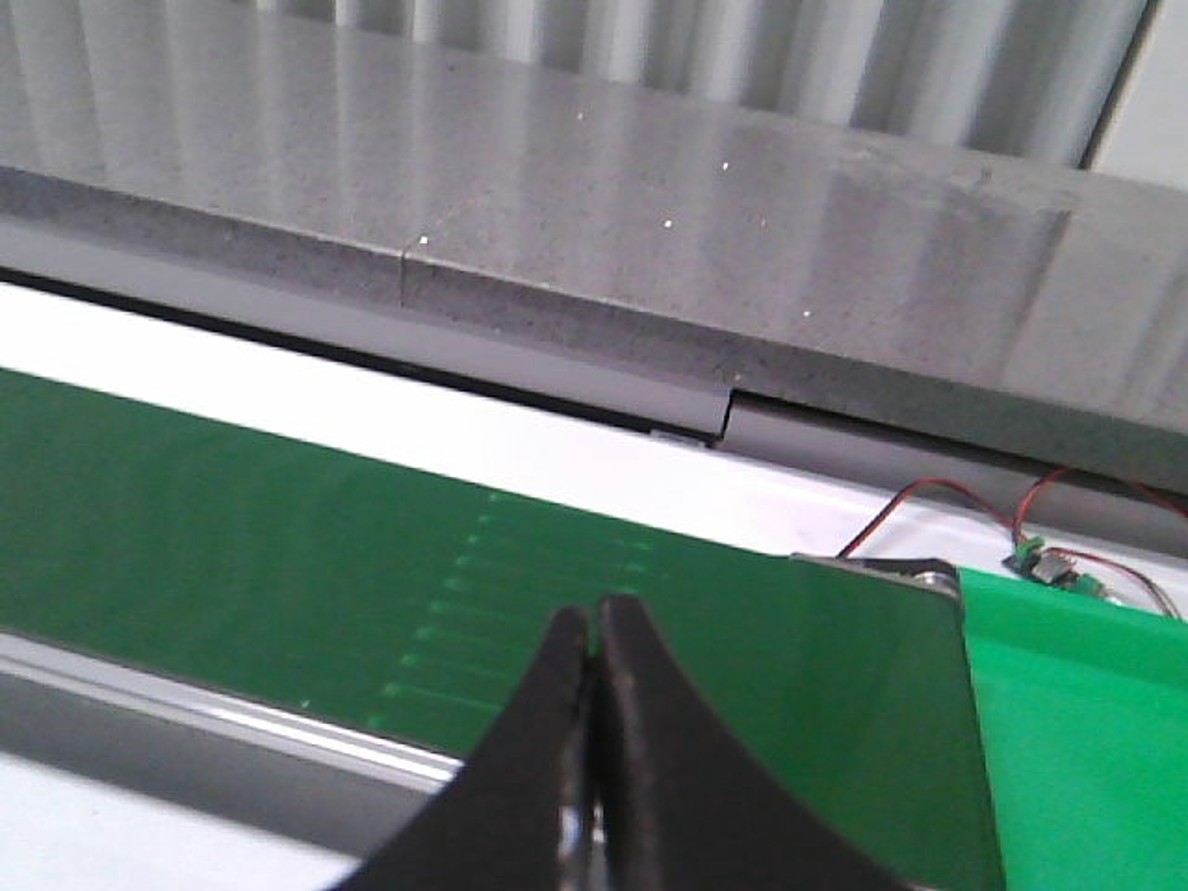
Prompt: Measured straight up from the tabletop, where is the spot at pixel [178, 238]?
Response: 71 millimetres

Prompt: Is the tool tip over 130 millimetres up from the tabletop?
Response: yes

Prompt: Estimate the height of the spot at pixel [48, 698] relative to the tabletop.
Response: 40 millimetres

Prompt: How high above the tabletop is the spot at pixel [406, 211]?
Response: 93 millimetres

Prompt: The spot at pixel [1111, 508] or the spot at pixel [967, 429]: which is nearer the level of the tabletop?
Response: the spot at pixel [1111, 508]

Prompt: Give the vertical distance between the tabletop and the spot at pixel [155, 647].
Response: 68 millimetres

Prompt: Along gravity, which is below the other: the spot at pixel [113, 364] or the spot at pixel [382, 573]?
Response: the spot at pixel [113, 364]

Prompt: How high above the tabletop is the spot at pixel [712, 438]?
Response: 0 millimetres

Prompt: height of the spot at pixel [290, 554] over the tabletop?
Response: 68 millimetres

